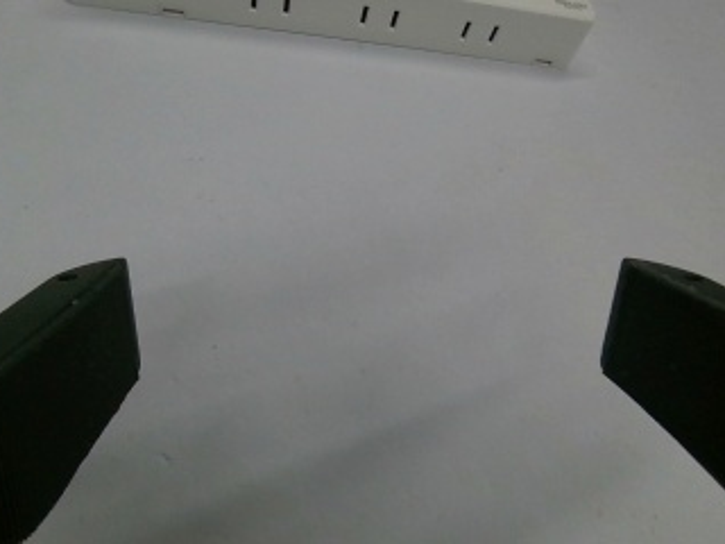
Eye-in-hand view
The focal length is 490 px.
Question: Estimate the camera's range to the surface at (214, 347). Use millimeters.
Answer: 124

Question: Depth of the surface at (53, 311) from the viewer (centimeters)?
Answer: 6.8

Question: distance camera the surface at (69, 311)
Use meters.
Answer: 0.069

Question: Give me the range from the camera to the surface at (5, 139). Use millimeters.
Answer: 141

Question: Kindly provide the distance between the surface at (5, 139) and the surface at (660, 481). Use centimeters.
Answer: 21.0

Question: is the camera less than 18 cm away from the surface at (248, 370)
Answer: Yes.

